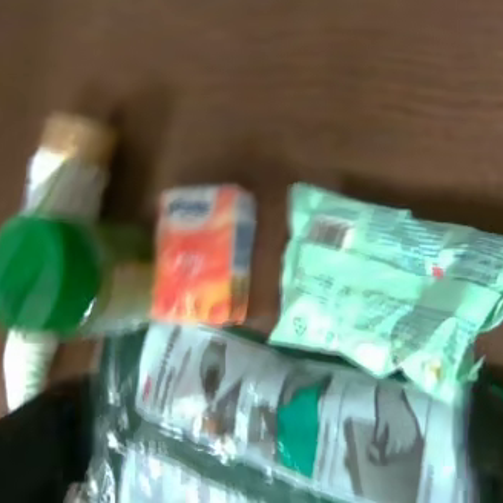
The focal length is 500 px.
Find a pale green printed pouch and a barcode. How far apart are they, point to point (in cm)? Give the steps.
Pale green printed pouch: at (402, 282), depth ~ 21.6 cm
Barcode: at (330, 232), depth ~ 23.7 cm
Difference in the image plane ~ 3.6 cm
Depth difference = 23.7 - 21.6 = 2.1 cm
Straight-line distance = sqrt(difference in the image plane**2 + depth difference**2) = sqrt(3.6**2 + 2.1**2) = 4.2 cm
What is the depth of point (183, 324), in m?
0.30
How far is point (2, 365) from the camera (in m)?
0.40
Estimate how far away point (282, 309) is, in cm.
25.0
